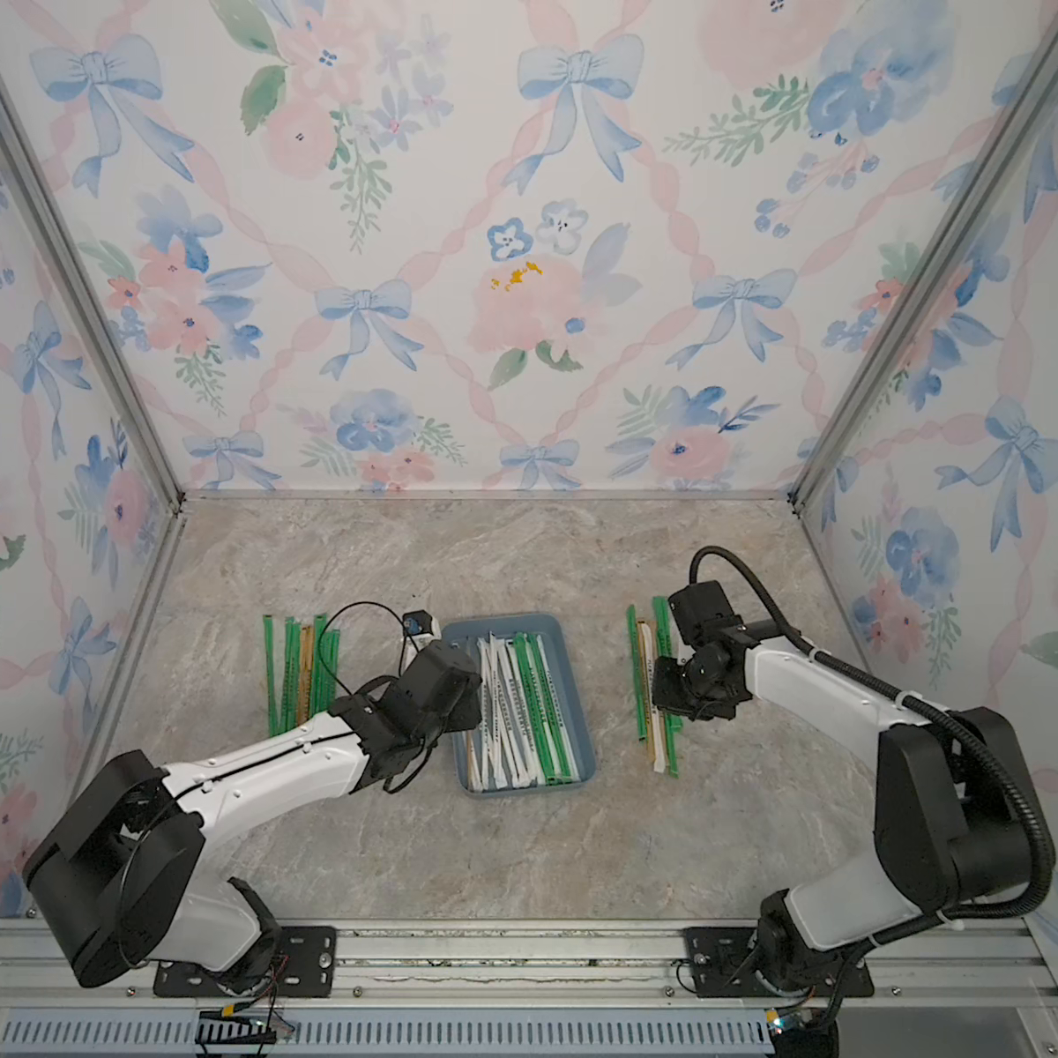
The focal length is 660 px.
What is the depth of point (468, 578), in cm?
111.8
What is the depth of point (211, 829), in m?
0.454
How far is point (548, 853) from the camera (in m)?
0.841
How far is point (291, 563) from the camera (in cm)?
113.5
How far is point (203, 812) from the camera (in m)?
0.456
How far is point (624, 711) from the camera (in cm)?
96.6
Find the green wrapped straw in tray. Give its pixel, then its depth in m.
(529, 658), 1.005 m
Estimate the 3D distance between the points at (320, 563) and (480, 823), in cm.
51.0
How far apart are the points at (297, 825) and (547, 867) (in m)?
0.327
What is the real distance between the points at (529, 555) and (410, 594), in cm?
22.3
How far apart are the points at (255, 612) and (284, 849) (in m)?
0.381
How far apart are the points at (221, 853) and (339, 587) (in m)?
0.436
